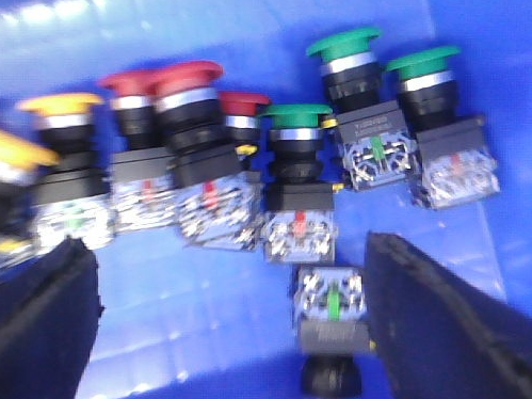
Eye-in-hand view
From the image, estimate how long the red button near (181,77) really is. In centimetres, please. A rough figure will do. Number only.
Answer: 3
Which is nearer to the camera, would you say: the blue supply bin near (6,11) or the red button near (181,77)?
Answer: red button
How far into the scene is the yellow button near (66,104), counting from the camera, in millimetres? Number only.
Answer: 246
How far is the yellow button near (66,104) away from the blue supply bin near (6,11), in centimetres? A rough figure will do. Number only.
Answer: 7
